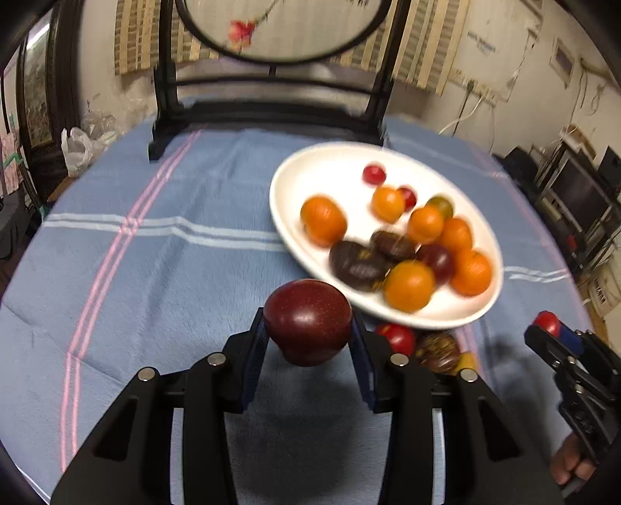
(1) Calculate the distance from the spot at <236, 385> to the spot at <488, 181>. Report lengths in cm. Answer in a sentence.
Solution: The vector from the spot at <236, 385> to the spot at <488, 181> has a length of 59.5 cm.
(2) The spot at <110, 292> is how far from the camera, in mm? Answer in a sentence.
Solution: From the viewpoint of this photo, the spot at <110, 292> is 149 mm away.
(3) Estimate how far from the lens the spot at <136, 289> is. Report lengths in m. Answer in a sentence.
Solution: The distance between the lens and the spot at <136, 289> is 0.157 m.
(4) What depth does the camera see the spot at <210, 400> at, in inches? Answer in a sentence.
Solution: From the lens, the spot at <210, 400> is about 2.2 in away.
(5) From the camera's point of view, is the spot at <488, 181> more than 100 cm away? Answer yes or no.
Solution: No
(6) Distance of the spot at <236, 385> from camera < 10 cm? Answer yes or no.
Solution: Yes
